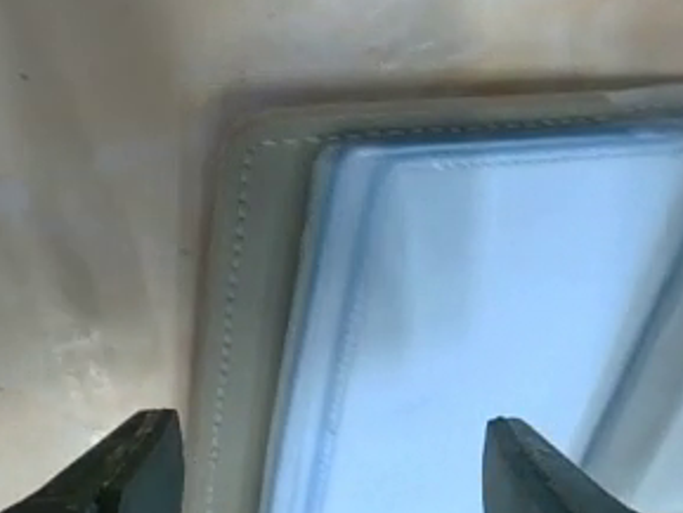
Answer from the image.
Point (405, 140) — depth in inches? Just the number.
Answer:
5.4
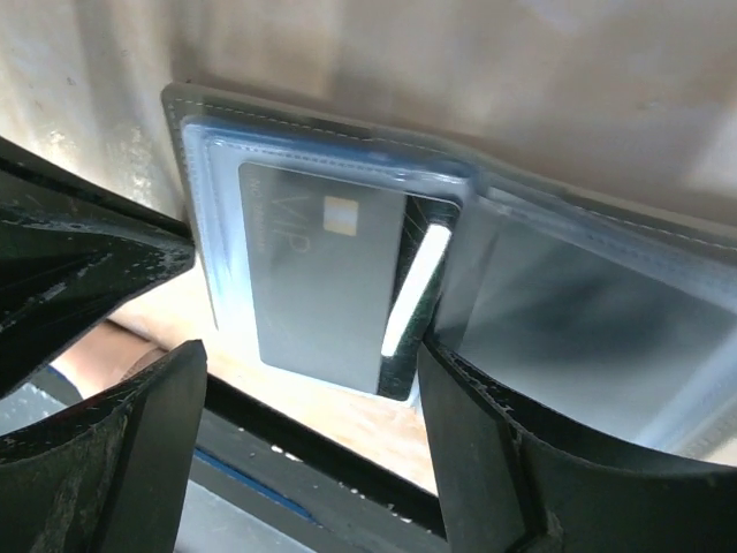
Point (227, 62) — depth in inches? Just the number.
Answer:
4.7
